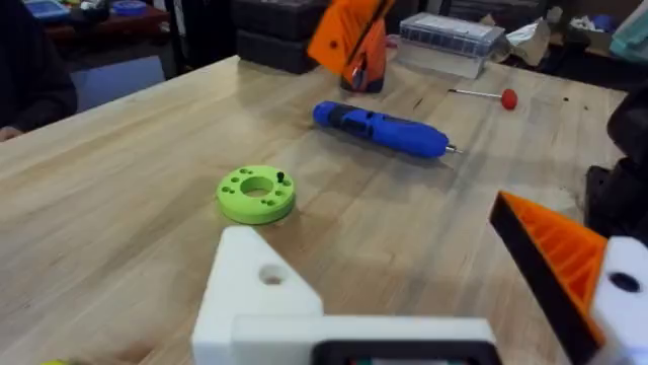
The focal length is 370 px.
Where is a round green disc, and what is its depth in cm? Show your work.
Position in the image: (255, 192)
Edges: (216, 194), (295, 194)
Size in the image = 295 − 216 = 79 px
Actual size ≈ 8.8 cm
Depth = focal length × actual size ÷ size in the image = 370 × 8.8 ÷ 79 = 41.2 cm
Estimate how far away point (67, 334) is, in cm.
29.4
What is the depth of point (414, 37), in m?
0.795
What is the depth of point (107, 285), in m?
0.332
